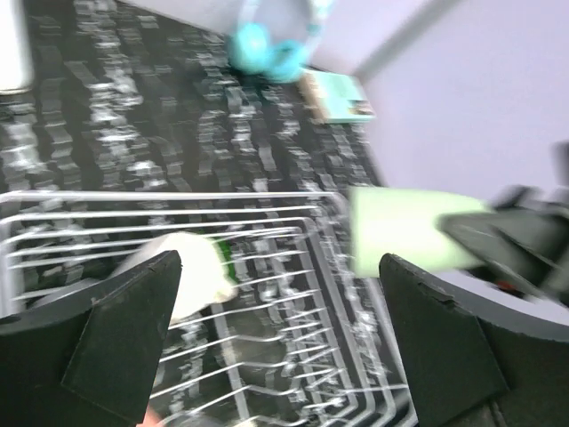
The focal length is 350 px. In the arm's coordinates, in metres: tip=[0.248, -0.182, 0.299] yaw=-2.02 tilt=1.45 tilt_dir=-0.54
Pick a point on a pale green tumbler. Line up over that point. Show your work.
Pale green tumbler: at (392, 220)
Where the gripper would land: (113, 355)
Offset right in the picture ~ 0.113 m
Offset up in the picture ~ 0.070 m
Picture right, in the arm's axes = (cos(yaw), sin(yaw)) = (cos(-2.02), sin(-2.02)) = (-0.434, -0.901)
Picture up, in the arm's axes = (-sin(yaw), cos(yaw)) = (0.901, -0.434)
Move = offset right * picture right + offset up * picture up = 0.113 * (-0.434, -0.901) + 0.070 * (0.901, -0.434) = (0.014, -0.132) m
New position = tip + move = (0.248, -0.182) + (0.014, -0.132) = (0.262, -0.314) m
Distance to move = sqrt(0.014**2 + (-0.132)**2) = 0.133 m
Lined up to begin with (within 0.02 m)? 0.133 >= 0.02, so no
